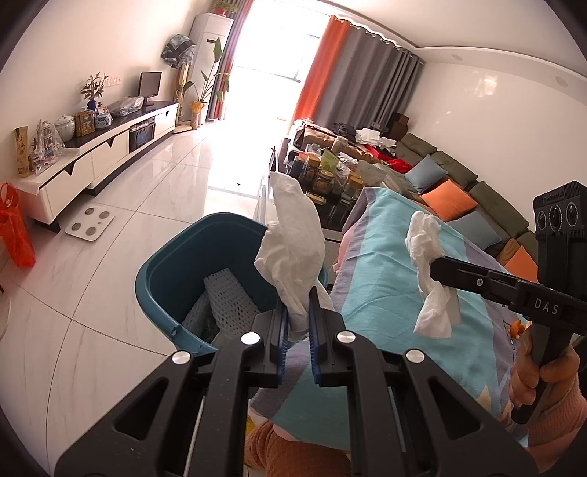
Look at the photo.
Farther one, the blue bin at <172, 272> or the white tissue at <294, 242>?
the blue bin
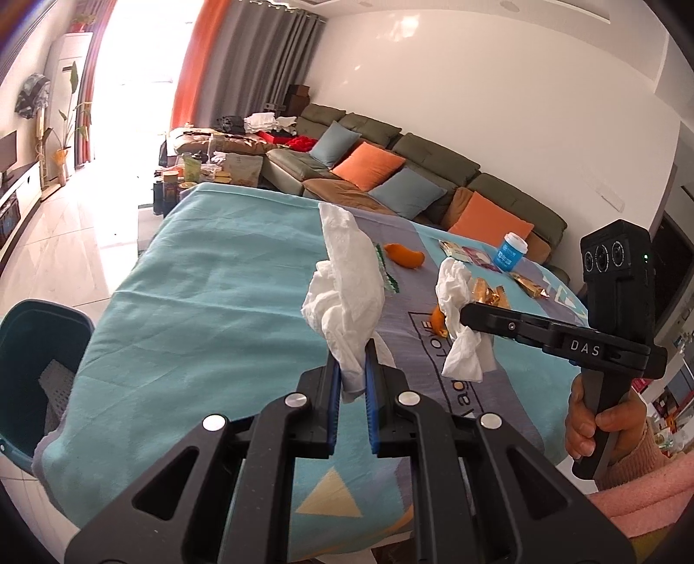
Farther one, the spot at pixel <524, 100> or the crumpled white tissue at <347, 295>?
the spot at pixel <524, 100>
